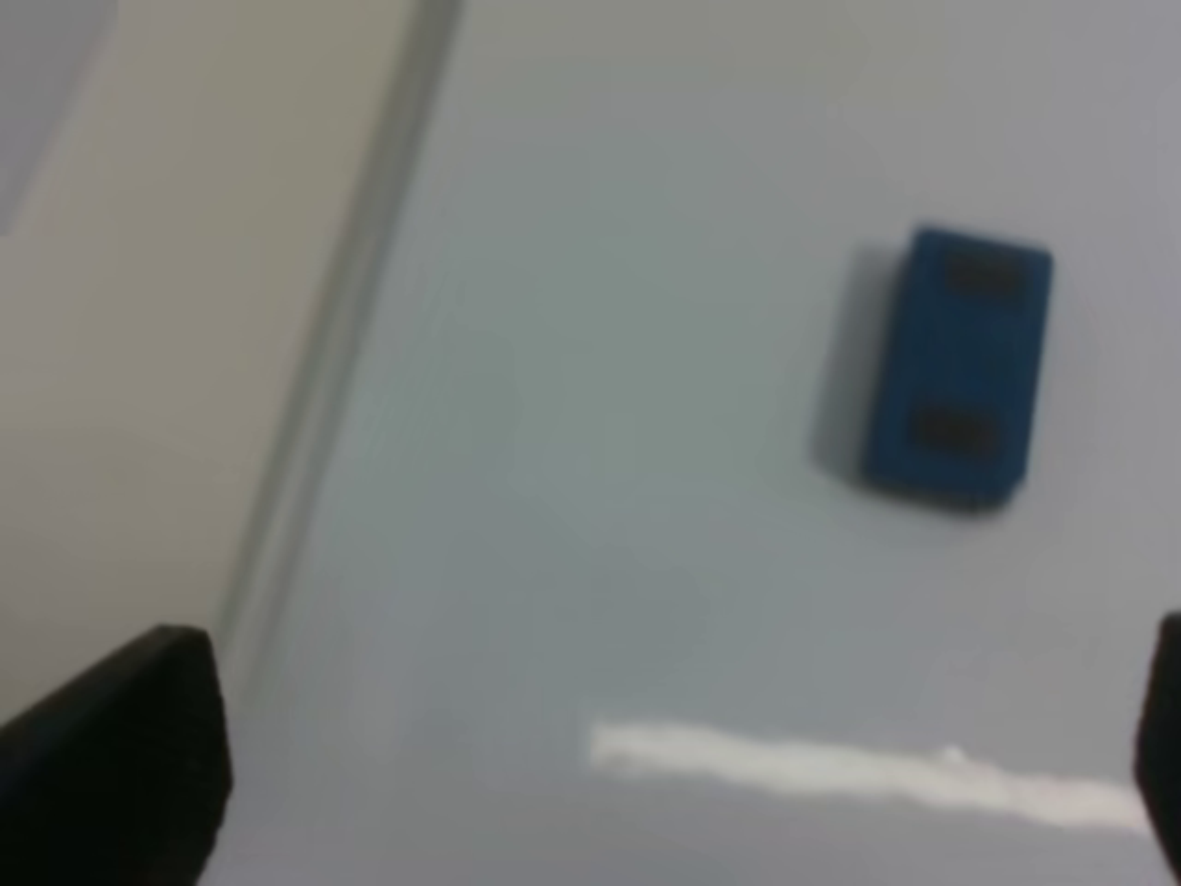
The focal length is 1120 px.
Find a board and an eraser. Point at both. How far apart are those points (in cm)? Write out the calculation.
Board: pixel (609, 554), depth ≈ 42.1 cm
Eraser: pixel (964, 368), depth ≈ 41.8 cm
Gap across the image ≈ 14.9 cm
Depth gap = 42.1 − 41.8 = 0.3 cm
Distance = √(gap across the image² + depth gap²) = √(14.9² + 0.3²) = 14.9 cm
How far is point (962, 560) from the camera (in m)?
0.416
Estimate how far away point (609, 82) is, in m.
0.493
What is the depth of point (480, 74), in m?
0.498
